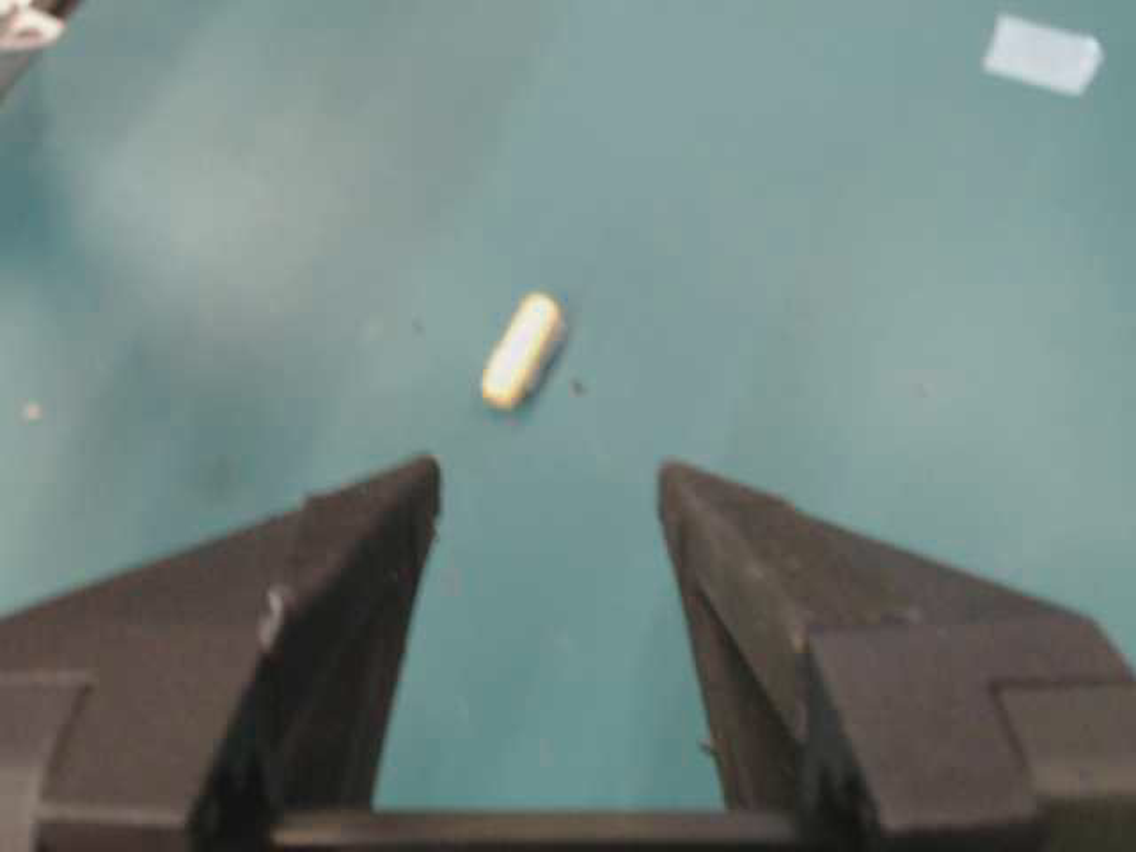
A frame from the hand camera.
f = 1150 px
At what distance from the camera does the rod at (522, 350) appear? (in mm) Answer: 237 millimetres.
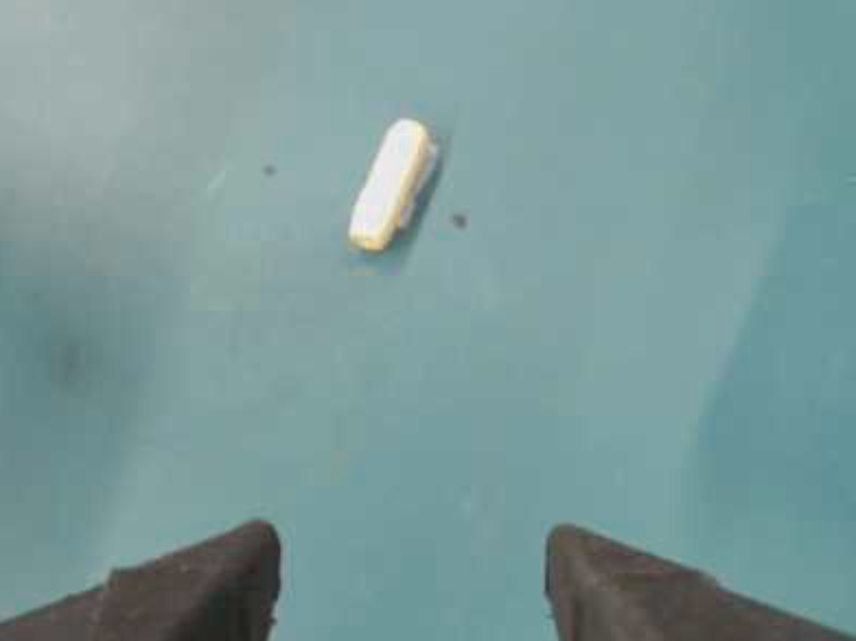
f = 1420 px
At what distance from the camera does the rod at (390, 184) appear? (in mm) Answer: 257 millimetres.
